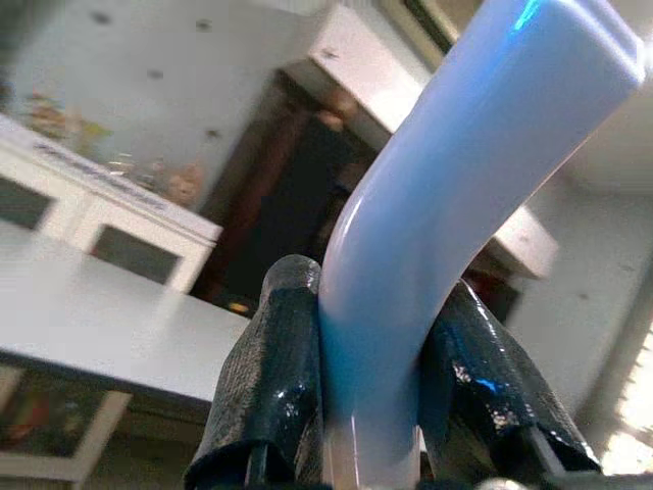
<question>What's the distance to the point at 335,245 from the camera position in inches? Tell me briefly.</question>
<answer>2.7 inches from the camera.</answer>
<question>What's the range from the camera to the point at 362,301 in inches? Tell me briefly.</question>
<answer>I'd estimate 2.6 inches.</answer>
<question>Report the depth value at the point at 362,426. Give it in inches. Tell me briefly.</question>
<answer>Around 2.9 inches.</answer>
